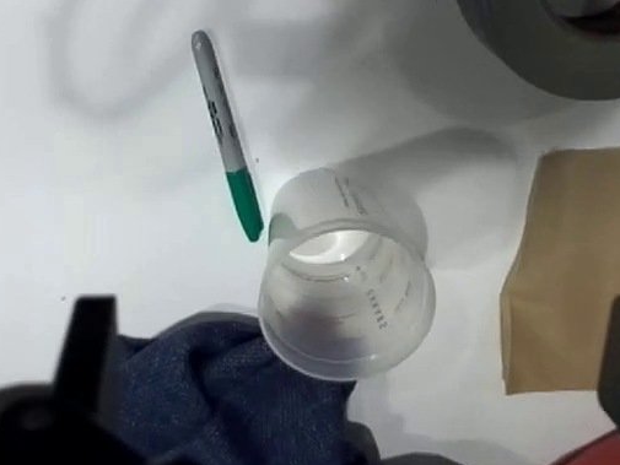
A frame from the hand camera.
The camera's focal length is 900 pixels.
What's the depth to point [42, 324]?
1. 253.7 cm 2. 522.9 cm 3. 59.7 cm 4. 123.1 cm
3
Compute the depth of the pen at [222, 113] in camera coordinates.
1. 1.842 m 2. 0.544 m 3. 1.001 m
2
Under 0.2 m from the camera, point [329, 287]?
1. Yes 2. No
2
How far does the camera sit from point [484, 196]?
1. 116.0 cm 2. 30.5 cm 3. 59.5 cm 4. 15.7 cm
3
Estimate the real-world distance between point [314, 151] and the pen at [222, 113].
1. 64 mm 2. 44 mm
1
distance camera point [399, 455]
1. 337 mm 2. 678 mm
2
